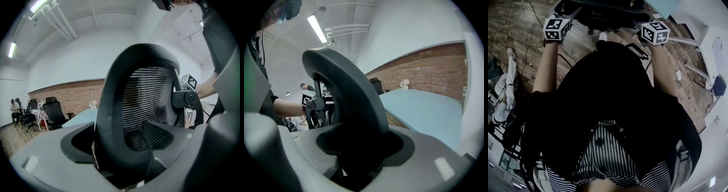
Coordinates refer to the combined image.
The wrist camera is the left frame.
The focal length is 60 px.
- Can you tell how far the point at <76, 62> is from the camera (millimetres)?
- 1079 mm
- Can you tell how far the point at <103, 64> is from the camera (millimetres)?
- 1149 mm
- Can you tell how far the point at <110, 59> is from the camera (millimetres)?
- 1153 mm
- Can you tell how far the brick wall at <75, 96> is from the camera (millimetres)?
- 1254 mm
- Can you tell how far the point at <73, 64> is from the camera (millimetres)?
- 1072 mm
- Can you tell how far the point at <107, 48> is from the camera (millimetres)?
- 1121 mm
